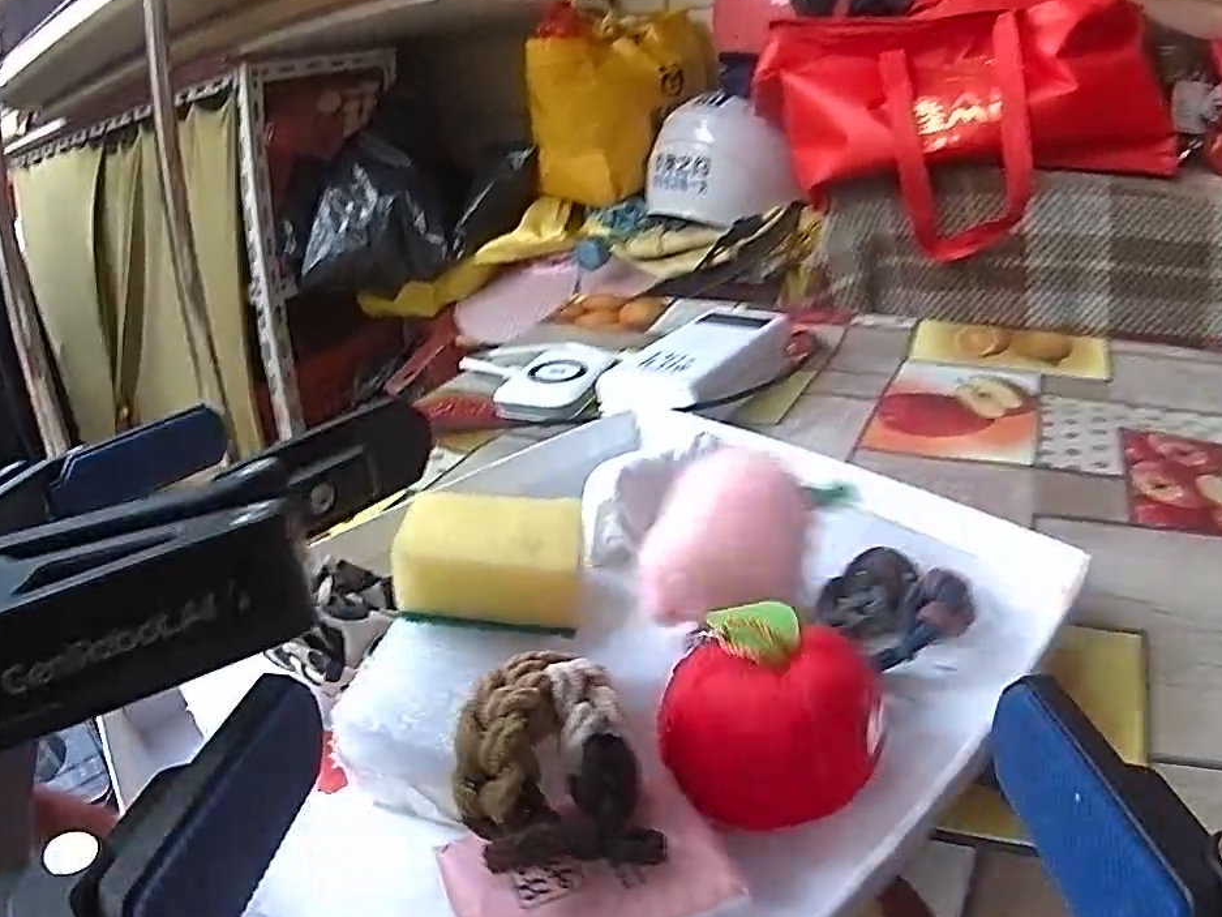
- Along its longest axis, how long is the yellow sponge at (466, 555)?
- It's 59 mm long.
